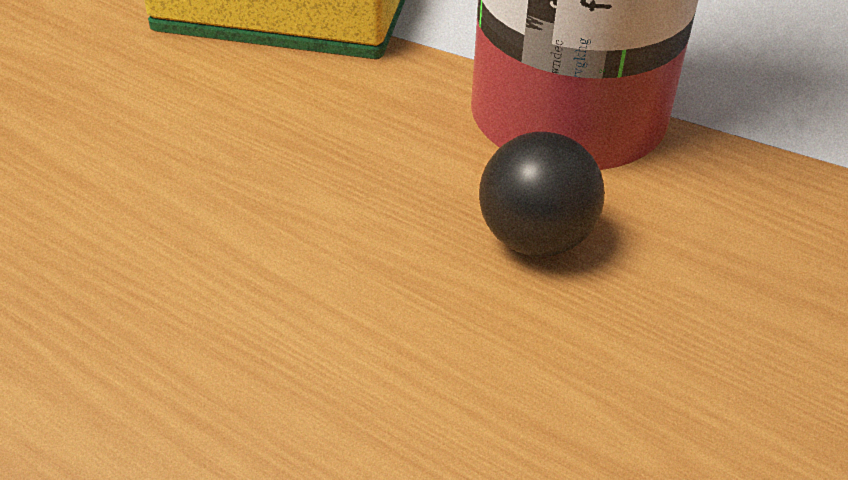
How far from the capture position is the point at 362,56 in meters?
0.405

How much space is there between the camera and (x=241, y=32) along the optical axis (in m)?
0.409

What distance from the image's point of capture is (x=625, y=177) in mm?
356

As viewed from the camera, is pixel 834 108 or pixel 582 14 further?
pixel 834 108

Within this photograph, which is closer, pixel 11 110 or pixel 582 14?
pixel 582 14

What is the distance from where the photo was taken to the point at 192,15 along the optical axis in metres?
0.407

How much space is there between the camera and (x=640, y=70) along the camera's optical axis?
0.332 m

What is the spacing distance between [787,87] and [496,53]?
132mm

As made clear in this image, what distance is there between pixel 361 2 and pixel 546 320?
156mm

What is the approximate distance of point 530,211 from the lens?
0.300 m

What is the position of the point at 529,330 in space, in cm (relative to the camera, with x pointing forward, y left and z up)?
(30.3, -3.2, -2.8)

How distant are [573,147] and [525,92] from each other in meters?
0.043

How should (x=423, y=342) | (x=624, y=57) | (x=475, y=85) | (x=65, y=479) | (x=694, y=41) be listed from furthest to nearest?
(x=694, y=41) > (x=475, y=85) > (x=624, y=57) > (x=423, y=342) > (x=65, y=479)

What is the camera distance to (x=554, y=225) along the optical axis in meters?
0.301

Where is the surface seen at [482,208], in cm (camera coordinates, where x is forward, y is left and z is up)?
(31.5, -1.8, 1.0)

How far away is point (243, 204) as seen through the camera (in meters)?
0.342

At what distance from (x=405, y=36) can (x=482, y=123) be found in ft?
0.232
